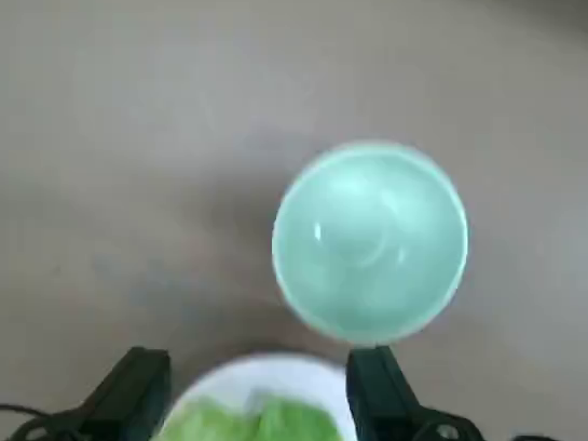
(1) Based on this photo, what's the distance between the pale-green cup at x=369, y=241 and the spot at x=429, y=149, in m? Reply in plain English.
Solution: A straight line from the pale-green cup at x=369, y=241 to the spot at x=429, y=149 would be 0.079 m long.
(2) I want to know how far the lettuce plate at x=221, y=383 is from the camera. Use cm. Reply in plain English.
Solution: The distance from the camera to the lettuce plate at x=221, y=383 is 30.5 cm.
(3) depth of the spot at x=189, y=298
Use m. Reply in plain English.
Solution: The spot at x=189, y=298 lies at roughly 0.307 m from the camera.
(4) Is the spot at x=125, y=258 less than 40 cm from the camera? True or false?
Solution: true
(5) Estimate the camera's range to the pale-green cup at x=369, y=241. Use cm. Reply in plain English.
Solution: The pale-green cup at x=369, y=241 appears at a camera distance of 30.0 cm.
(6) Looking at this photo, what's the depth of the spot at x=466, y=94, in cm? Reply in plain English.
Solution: The camera is separated from the spot at x=466, y=94 by 29.8 cm.
